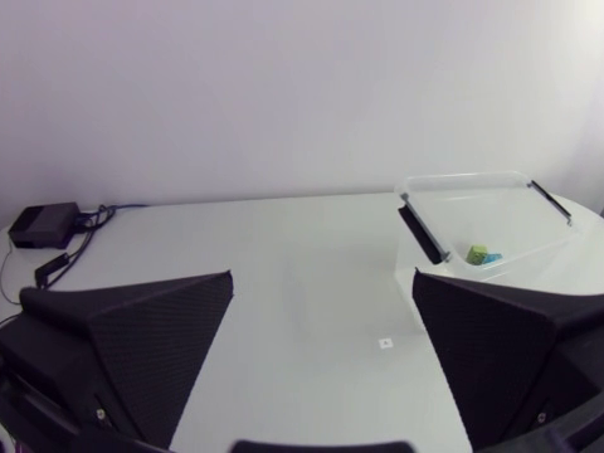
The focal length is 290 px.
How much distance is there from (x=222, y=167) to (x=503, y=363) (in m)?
0.608

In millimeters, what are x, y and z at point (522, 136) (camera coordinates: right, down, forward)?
(618, -243, 594)

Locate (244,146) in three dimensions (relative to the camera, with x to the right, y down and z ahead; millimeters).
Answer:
(-120, -164, 567)

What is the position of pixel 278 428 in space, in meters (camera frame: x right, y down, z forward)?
(-0.033, 0.250, 0.287)

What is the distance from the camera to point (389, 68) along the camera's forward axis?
0.476 meters

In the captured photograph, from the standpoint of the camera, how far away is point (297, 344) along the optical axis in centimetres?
38.1

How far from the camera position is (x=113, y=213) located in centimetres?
59.8

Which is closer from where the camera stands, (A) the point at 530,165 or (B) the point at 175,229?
(B) the point at 175,229

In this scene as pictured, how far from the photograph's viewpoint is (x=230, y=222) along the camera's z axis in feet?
1.913

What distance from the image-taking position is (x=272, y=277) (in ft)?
1.558

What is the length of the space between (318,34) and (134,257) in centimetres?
55.1

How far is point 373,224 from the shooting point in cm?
57.5

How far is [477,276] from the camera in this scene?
10.58 inches

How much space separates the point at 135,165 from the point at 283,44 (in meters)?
0.415

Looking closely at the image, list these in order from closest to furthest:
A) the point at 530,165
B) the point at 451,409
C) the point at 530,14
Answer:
1. the point at 451,409
2. the point at 530,14
3. the point at 530,165

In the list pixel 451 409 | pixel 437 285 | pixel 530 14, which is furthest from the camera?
pixel 530 14

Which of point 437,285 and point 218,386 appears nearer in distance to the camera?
point 437,285

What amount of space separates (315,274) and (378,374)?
199 millimetres

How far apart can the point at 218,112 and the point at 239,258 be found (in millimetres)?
283

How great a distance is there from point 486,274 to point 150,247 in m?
0.572

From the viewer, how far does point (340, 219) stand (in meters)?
0.590

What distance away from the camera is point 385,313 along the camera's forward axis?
41.4 centimetres
